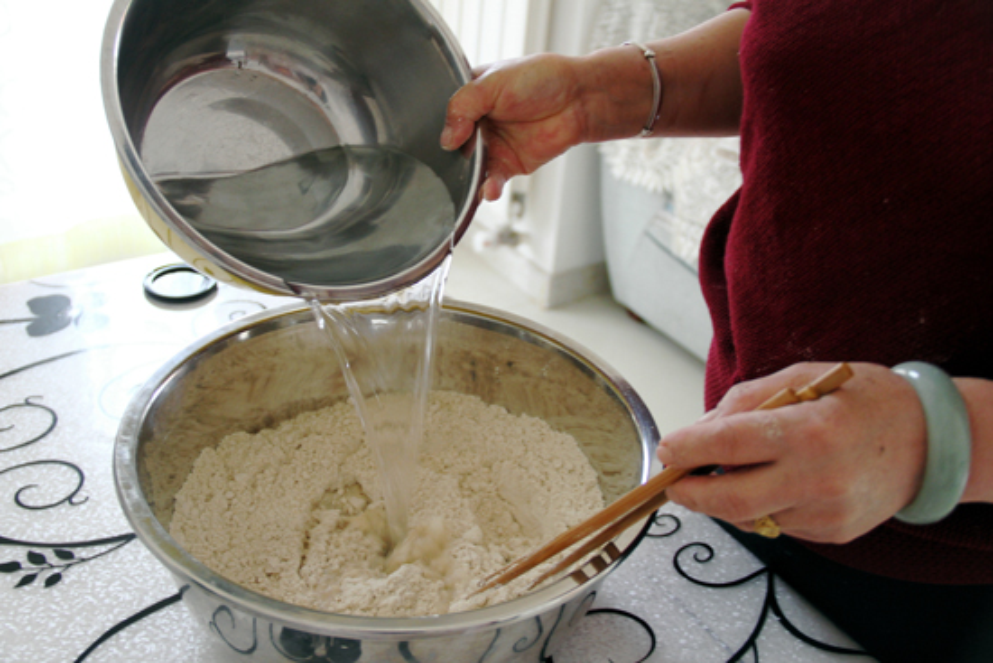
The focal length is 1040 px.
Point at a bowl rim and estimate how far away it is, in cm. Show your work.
Pixel: (336, 620)
Opposite edges: (120, 501), (650, 517)
Apparent size = sqrt((650 - 120)^2 + (517 - 501)^2) = 530 px
True size: about 26.5 cm
Distance = focal length * true size / apparent size = 1040 * 26.5 / 530 = 52.0 cm
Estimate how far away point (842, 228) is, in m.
0.594
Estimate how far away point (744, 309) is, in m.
0.649
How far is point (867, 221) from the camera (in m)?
0.581
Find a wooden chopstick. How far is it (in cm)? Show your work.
Pixel: (640, 497)
Opposite edges: (473, 595), (849, 367)
Apparent size = sqrt((849 - 473)^2 + (595 - 367)^2) = 440 px
True size: about 22.5 cm
Distance = focal length * true size / apparent size = 1040 * 22.5 / 440 = 53.2 cm
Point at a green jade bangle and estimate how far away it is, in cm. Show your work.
Pixel: (939, 443)
Opposite edges: (936, 367), (939, 519)
Apparent size = sqrt((939 - 936)^2 + (519 - 367)^2) = 152 px
True size: about 7.0 cm
Distance = focal length * true size / apparent size = 1040 * 7.0 / 152 = 47.9 cm
